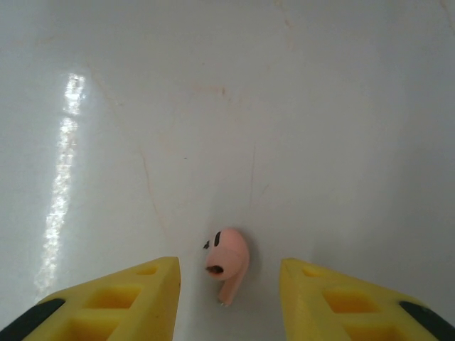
How far would the fingers have to move in a straight line to touch the earbud? Give it in cm. Number only. Answer: 1.0
